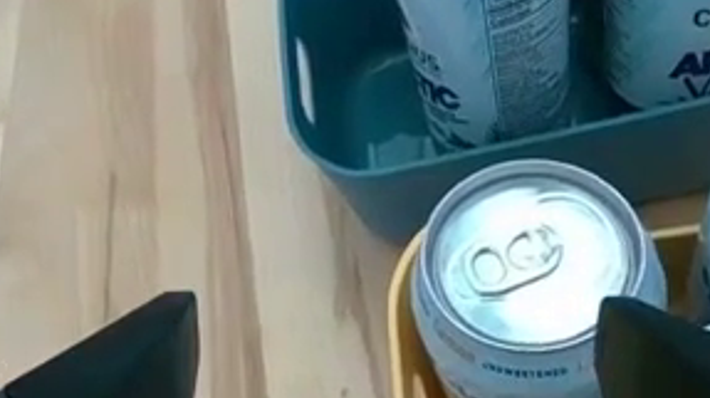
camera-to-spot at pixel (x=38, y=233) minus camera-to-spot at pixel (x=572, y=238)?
about 206 mm

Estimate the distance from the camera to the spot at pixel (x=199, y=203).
about 396 mm

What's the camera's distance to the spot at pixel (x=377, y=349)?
about 333 mm

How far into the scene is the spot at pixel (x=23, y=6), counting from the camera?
about 524 mm

